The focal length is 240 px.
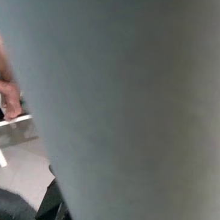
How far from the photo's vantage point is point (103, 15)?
36 mm

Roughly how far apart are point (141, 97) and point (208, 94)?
0.037 ft

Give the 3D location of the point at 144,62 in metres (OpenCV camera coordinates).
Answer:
(0.005, -0.008, 0.038)

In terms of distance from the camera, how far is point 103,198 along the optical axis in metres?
0.05

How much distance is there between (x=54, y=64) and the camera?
0.04m

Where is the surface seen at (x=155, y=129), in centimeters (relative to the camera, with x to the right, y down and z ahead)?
(0.8, 0.3, 4.3)

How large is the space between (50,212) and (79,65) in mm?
44

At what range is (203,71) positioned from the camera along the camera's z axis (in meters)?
0.04

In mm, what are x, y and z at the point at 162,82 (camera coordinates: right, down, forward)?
(9, -5, 39)

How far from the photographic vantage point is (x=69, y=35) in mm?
39

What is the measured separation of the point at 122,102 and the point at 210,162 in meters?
0.02

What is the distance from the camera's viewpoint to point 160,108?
1.61 inches

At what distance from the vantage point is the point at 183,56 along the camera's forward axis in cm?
3.7

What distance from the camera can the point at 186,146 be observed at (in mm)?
43

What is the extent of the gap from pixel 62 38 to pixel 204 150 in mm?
32

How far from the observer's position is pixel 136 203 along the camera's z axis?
0.171 feet

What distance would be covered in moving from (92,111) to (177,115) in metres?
0.01

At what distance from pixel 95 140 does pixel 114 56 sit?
17 mm
